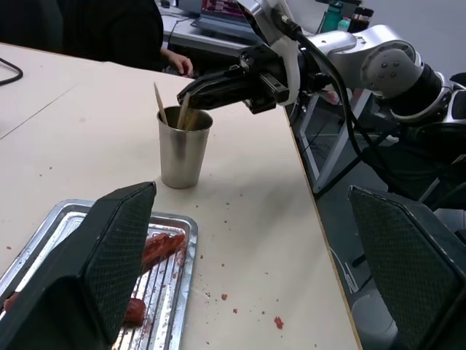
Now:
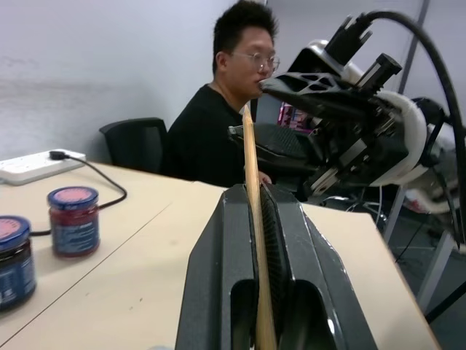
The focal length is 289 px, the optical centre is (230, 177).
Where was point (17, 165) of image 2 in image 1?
out of view
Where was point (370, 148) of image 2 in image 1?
moved
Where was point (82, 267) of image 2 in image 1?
out of view
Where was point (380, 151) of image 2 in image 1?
moved
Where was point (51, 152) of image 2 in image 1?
out of view
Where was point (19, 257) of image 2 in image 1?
out of view
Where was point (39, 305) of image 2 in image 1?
out of view
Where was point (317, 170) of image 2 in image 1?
moved
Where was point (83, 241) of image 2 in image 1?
out of view
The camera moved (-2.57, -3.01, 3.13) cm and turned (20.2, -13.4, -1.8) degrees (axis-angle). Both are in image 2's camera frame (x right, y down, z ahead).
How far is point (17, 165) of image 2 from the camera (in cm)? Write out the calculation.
In image 1: out of view, so can't triangulate
Estimated depth ~ 60.8 cm
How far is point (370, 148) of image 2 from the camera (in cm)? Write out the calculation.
In image 1: it moved, so can't triangulate
Estimated depth ~ 17.8 cm
